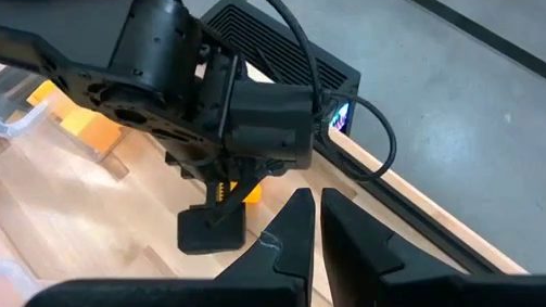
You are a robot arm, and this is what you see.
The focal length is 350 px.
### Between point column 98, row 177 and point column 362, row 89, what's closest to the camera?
Point column 98, row 177.

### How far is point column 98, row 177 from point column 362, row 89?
115.9 centimetres.

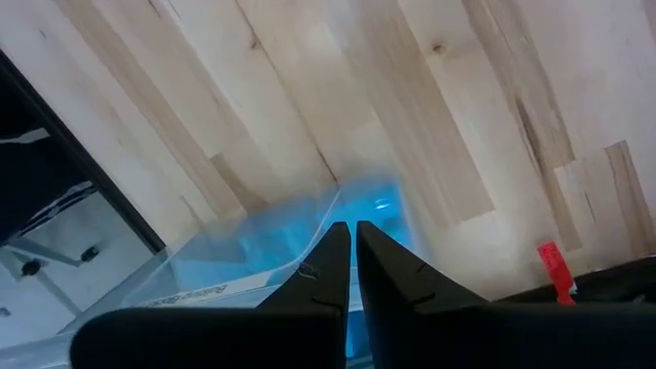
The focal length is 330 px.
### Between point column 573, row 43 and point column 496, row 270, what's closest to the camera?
Point column 573, row 43.

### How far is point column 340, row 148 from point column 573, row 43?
15.4 centimetres.

